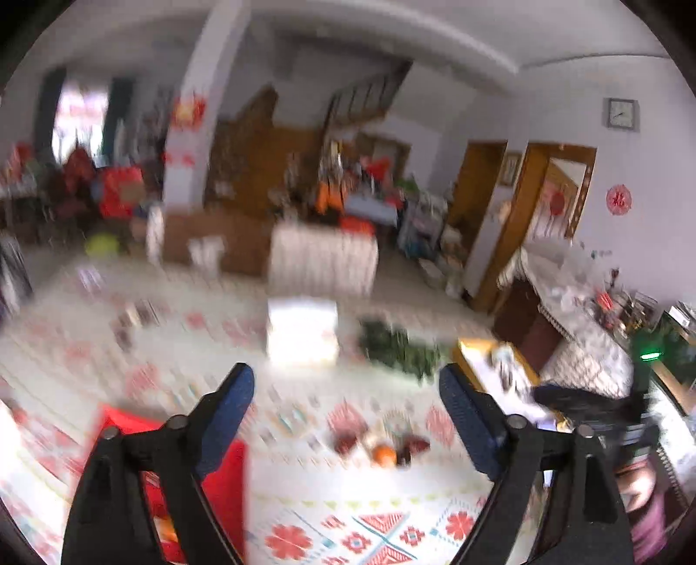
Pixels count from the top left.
Measured from the camera, the closer of the spot at pixel column 315, row 429 and the spot at pixel column 412, row 81 is the spot at pixel column 315, row 429.
From where the picture was taken, the spot at pixel column 269, row 130 is about 3.54 meters away.
Checking the table located at column 304, row 512 against the spot at pixel column 291, row 428, the farther from the camera turns out to be the spot at pixel column 291, row 428.
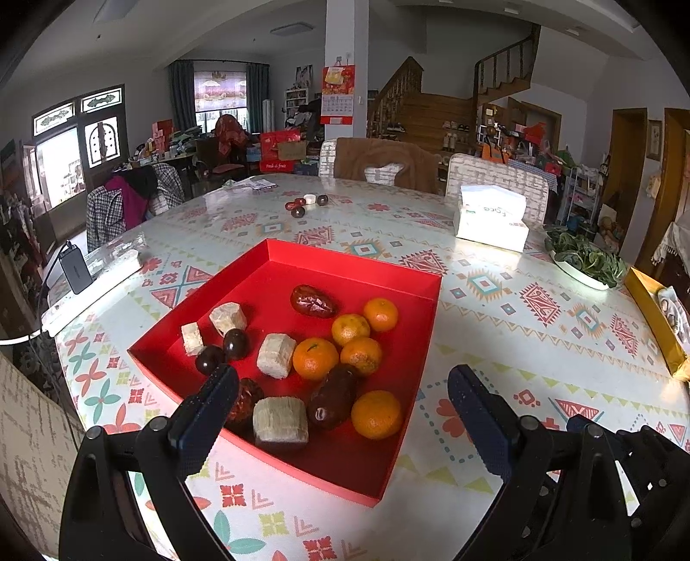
Measured from the camera, the closer of the red tray located at column 354, row 263 and the white tissue box located at column 492, row 218 is the red tray.
From where the picture was taken, the spot at pixel column 186, row 151 is about 2.70 meters away.
Checking the spot at pixel column 361, row 172 against the spot at pixel column 440, row 365, the farther from the camera turns out to be the spot at pixel column 361, row 172.
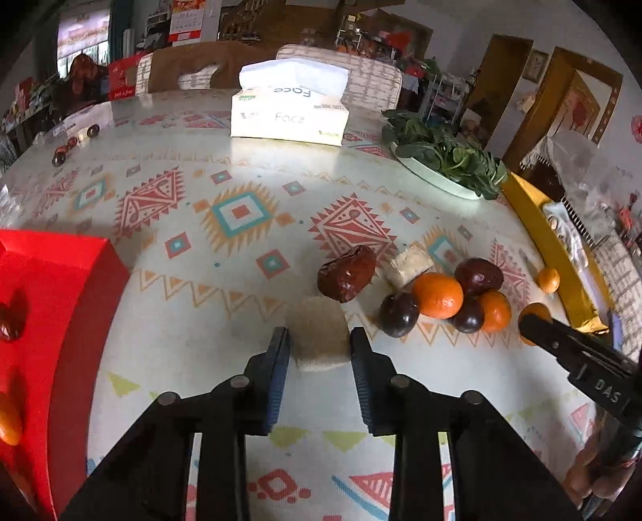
Measured from the camera, the closer of the pale beige chunk located at column 319, row 339 and the wrinkly red date located at column 347, row 273 is the pale beige chunk.
From where the picture was taken, the spot at pixel column 152, row 107 is about 0.33 meters away.
Checking the spot at pixel column 390, row 106 against the spot at pixel column 291, row 93, the farther from the camera turns out to be the spot at pixel column 390, row 106.
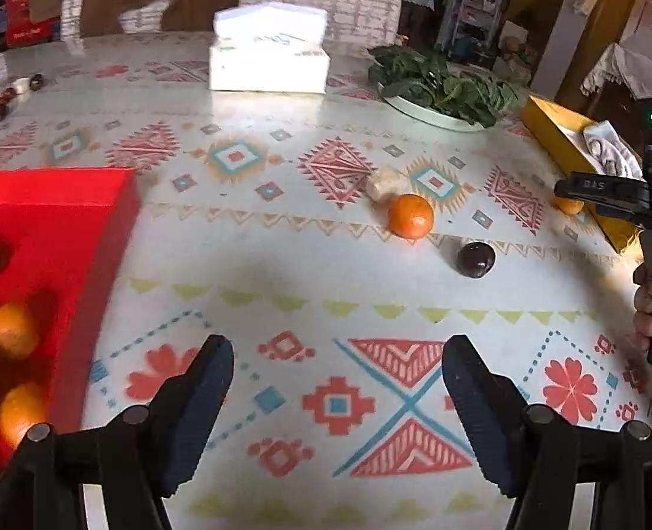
Measured from the camera, the closer of the spot at pixel column 255, row 309 and the pale chunk located at column 383, row 183 is the spot at pixel column 255, row 309.
From where the picture was taken, the dark plum located at column 475, row 260 is about 0.24 meters away.
Checking the spot at pixel column 364, row 81 against the spot at pixel column 316, row 222, the farther from the camera turns out to be the spot at pixel column 364, row 81.
